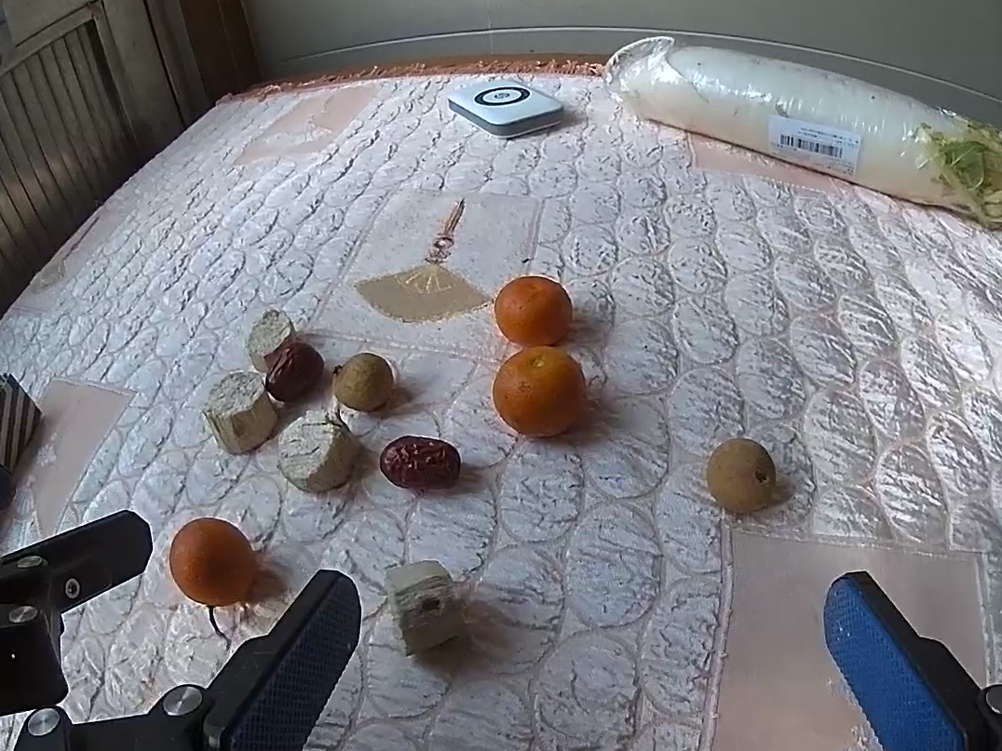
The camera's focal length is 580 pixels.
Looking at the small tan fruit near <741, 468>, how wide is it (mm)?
Approximately 24 millimeters.

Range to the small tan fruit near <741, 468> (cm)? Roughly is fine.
The camera is 19 centimeters from the small tan fruit near <741, 468>.

